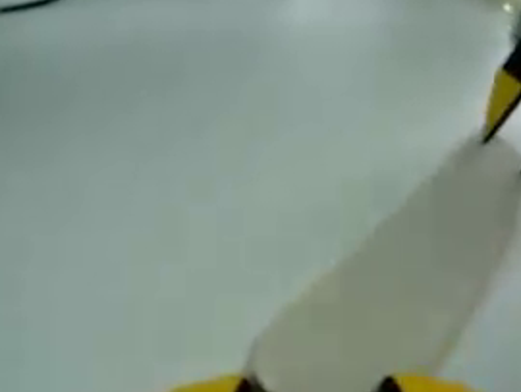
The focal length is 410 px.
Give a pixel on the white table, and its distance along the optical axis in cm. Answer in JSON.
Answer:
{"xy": [79, 188], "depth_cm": 19.4}

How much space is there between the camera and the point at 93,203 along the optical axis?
18.9 centimetres

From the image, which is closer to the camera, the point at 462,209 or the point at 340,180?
the point at 462,209

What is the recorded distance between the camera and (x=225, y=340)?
0.503 feet

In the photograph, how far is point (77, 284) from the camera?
0.520 ft

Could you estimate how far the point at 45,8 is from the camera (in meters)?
0.335

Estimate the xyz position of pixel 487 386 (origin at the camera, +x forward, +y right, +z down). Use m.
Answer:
(0.148, 0.100, 0.088)

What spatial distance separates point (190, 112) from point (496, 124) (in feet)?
0.649

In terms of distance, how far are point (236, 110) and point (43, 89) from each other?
0.138m

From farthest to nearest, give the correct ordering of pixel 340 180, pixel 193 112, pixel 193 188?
pixel 193 112 → pixel 340 180 → pixel 193 188

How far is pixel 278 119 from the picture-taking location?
259 mm

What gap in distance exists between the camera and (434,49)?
16.35 inches

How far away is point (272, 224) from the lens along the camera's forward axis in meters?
0.198

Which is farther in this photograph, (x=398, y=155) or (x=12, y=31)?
(x=12, y=31)

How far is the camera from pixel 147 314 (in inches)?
6.13

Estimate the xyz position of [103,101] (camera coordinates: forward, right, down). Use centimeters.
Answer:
(24.4, -10.3, -6.0)

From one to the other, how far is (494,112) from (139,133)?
22.1 cm

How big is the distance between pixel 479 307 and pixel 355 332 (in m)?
0.092
